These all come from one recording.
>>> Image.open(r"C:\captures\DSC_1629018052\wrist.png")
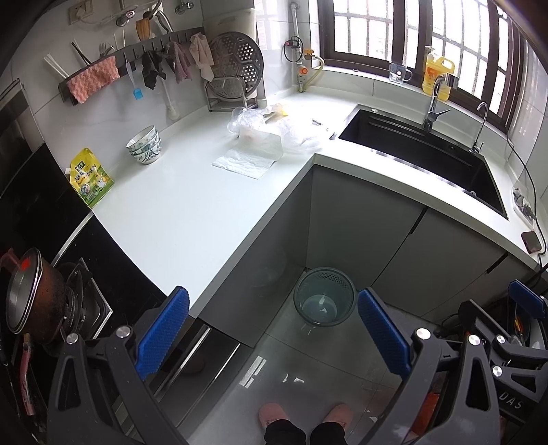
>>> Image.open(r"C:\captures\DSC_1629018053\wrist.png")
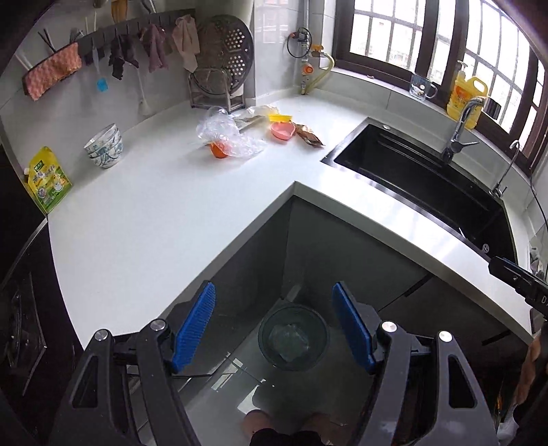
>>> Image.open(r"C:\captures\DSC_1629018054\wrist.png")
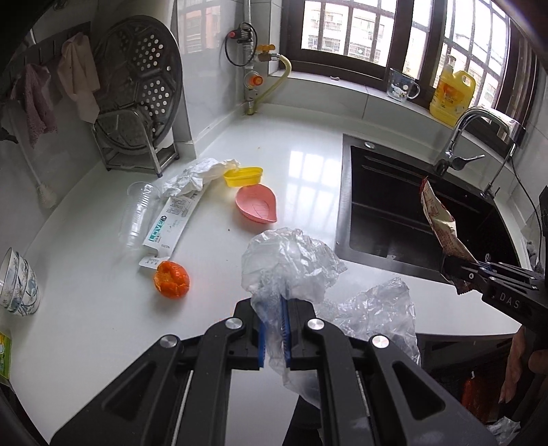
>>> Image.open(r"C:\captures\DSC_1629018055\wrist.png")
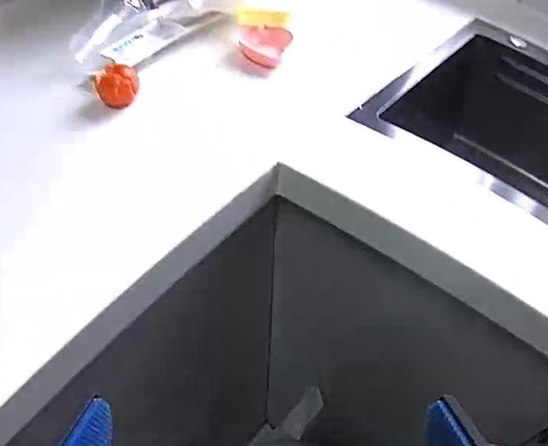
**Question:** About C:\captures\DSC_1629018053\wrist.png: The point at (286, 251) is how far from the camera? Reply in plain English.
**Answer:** The distance between the camera and the point at (286, 251) comes out to 63.6 cm.

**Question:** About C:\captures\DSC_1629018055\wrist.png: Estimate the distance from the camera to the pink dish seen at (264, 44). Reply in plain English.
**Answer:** Measured from the camera, the pink dish seen at (264, 44) is 50.2 cm away.

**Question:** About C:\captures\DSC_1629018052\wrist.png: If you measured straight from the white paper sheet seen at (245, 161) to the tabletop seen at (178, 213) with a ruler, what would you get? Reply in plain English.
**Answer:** The actual distance between the white paper sheet seen at (245, 161) and the tabletop seen at (178, 213) is close to 21.8 cm.

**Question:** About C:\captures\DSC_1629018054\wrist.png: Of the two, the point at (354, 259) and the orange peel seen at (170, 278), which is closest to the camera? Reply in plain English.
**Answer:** The nearer to the camera, of the point at (354, 259) and the orange peel seen at (170, 278), is the orange peel seen at (170, 278).

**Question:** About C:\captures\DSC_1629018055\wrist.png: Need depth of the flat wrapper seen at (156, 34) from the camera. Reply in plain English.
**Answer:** The range from the camera to the flat wrapper seen at (156, 34) is 51.0 cm.

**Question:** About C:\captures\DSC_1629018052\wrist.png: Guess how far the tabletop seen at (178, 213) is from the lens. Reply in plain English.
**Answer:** From the lens, the tabletop seen at (178, 213) is about 43.0 cm away.

